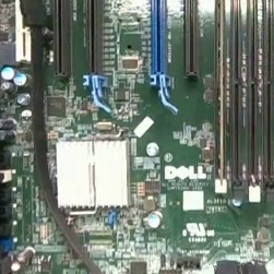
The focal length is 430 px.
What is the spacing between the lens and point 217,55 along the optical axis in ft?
0.888

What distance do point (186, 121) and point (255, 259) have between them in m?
0.100

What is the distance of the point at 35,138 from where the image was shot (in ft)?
0.937

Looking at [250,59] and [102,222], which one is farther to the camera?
[102,222]

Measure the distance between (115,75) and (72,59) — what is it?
29 millimetres

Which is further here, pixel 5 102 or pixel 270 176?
pixel 5 102

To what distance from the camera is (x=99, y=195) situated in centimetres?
27.8

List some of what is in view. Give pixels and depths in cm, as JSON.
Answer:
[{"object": "green motherboard", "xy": [192, 144], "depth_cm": 27.6}]

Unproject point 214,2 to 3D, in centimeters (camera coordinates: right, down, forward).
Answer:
(5.0, -8.6, 27.1)

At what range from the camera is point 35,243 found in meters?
0.296

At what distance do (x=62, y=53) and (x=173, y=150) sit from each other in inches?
3.62

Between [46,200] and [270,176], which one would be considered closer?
[270,176]

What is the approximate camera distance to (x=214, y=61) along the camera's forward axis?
0.272 metres

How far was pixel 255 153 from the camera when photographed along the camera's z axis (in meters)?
0.267

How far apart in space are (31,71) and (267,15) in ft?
0.494

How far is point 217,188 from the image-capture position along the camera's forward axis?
0.885 ft

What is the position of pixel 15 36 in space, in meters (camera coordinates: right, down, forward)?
(-0.076, -0.065, 0.294)

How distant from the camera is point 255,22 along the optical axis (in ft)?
0.870
